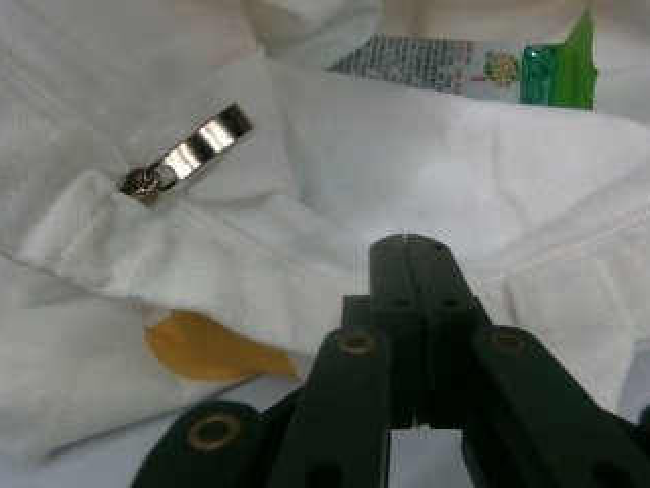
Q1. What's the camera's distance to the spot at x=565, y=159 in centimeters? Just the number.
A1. 11.5

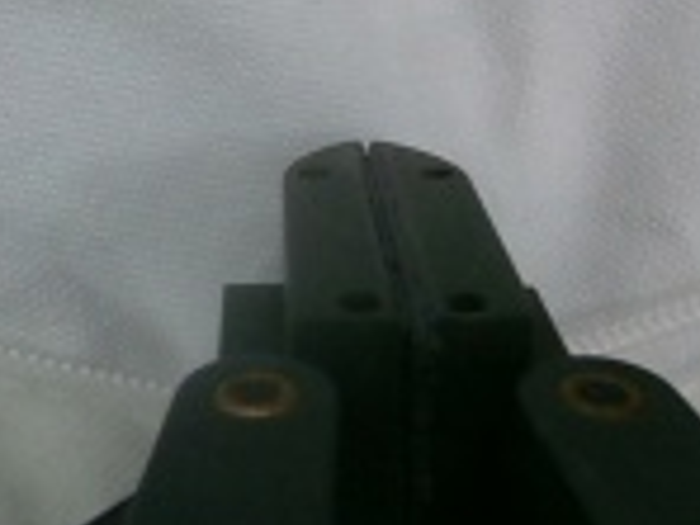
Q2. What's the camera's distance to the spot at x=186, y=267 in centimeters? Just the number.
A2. 9.5

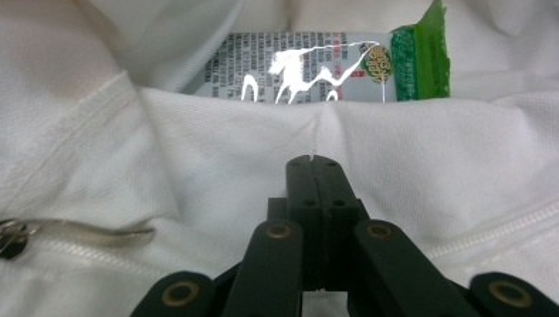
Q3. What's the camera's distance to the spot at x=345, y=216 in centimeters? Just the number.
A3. 7.4

